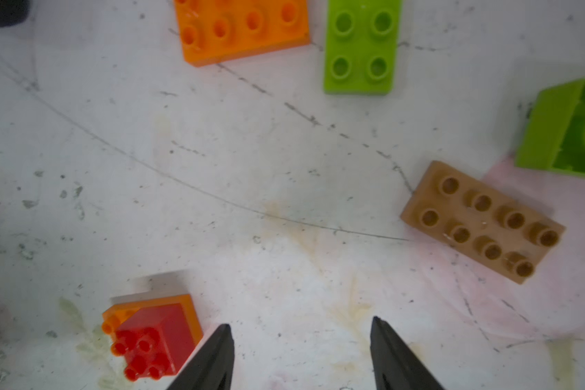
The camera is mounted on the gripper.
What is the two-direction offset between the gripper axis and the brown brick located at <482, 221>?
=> 8.7 centimeters right; 3.1 centimeters up
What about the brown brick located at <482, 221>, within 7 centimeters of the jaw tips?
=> no
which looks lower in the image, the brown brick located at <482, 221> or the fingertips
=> the fingertips
